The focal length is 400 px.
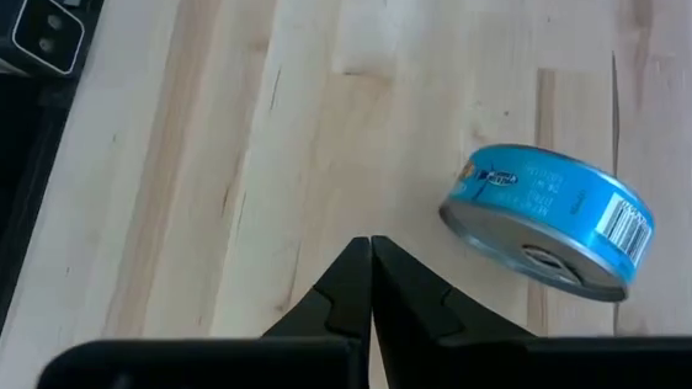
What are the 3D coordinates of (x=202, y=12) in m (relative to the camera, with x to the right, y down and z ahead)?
(-0.105, -0.133, 0.289)

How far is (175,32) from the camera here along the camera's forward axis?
28.8 centimetres

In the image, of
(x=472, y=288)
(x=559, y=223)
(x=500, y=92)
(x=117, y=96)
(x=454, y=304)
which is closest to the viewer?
(x=454, y=304)

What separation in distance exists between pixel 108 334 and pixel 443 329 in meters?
0.254

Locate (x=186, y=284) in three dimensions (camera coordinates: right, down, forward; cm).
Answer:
(-9.9, 5.6, 24.6)

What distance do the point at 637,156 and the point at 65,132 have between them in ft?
1.219

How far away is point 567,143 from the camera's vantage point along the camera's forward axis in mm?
238

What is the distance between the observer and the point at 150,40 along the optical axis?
28.9 cm

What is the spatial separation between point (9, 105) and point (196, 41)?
0.150 meters

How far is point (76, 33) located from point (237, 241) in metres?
0.193

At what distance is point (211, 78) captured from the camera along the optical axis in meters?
0.276

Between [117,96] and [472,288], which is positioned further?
[117,96]

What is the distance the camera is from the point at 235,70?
0.901 feet

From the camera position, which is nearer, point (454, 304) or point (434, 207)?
point (454, 304)

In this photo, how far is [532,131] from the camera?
0.242 metres

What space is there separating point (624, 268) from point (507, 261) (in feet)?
0.239

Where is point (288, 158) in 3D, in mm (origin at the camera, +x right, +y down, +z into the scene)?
(-37, -23, 256)

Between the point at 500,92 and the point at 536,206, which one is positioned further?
the point at 500,92

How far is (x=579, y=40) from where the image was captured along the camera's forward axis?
9.88 inches

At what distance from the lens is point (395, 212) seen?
0.789ft

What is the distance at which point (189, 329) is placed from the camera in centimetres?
24.0

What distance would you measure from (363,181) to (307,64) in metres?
0.091

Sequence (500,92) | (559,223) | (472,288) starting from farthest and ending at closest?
(500,92)
(472,288)
(559,223)
